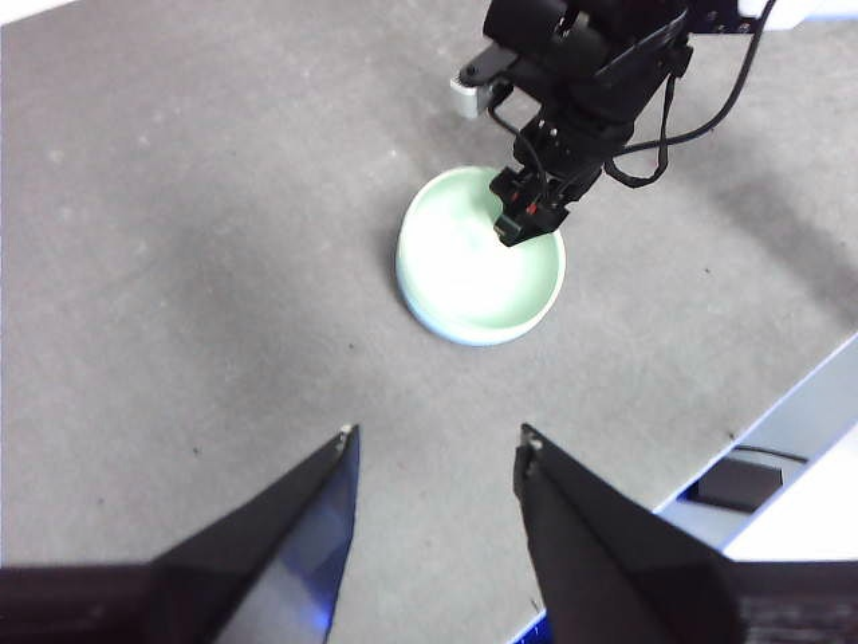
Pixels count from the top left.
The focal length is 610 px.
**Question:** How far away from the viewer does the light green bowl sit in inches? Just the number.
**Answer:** 21.2

